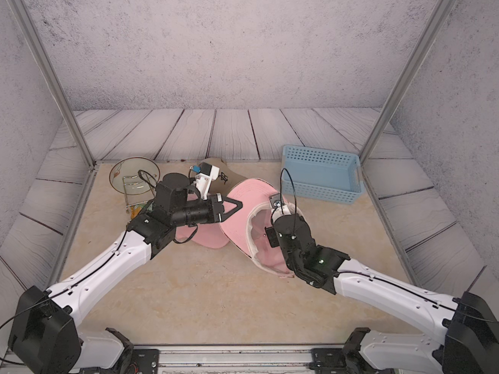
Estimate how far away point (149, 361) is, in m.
0.746
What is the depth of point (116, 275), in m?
0.496
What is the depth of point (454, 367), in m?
0.425
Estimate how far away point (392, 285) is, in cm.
49.6
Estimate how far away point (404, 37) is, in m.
0.887
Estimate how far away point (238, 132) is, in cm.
115.6
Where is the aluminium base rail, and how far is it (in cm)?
(143, 371), 73.2 cm
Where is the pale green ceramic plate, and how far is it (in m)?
(124, 176), 1.006 m
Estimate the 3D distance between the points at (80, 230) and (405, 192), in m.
1.162
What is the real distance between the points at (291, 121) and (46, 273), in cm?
103.5
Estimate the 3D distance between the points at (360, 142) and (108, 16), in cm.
104.3
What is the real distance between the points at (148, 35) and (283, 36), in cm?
41.7
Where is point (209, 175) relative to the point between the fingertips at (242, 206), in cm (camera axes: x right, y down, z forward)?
-8.2, -7.5, -3.2
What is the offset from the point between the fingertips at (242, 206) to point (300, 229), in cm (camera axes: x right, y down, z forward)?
10.4, 3.6, -13.0
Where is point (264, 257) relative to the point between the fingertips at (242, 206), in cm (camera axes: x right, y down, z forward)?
6.7, 14.7, 7.3
